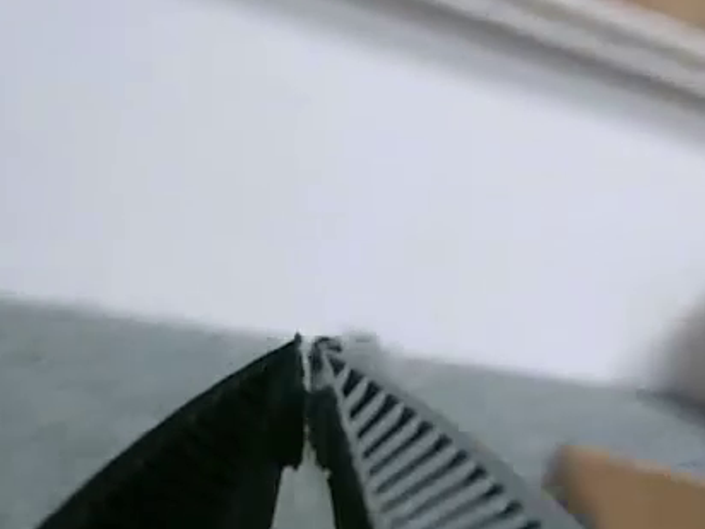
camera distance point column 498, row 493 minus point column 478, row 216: -16.7 inches
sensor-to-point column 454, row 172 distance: 19.4 inches
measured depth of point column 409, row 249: 19.9 inches
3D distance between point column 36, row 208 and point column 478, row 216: 10.7 inches
